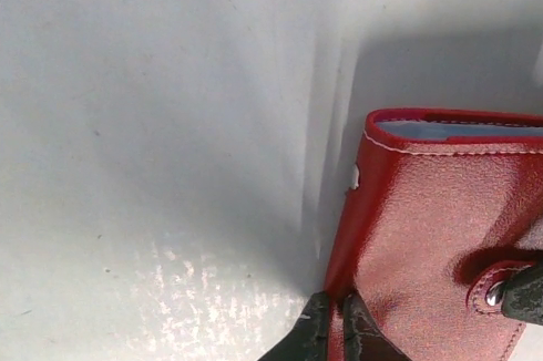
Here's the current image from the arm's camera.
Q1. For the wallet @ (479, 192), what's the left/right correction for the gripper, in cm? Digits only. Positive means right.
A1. 3.7

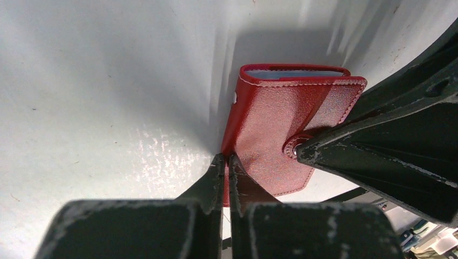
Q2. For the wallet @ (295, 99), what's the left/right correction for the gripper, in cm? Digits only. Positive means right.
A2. 3.6

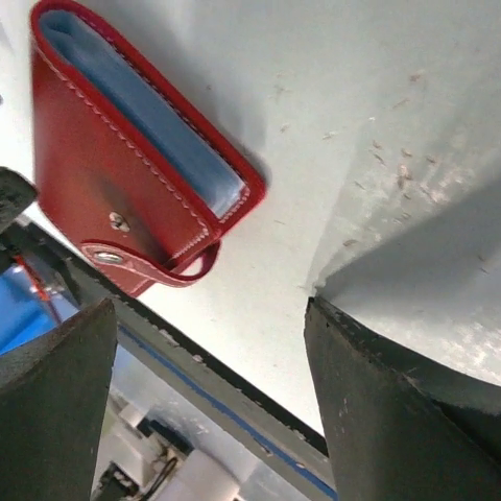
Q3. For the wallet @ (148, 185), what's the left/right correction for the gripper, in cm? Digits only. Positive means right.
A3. -1.7

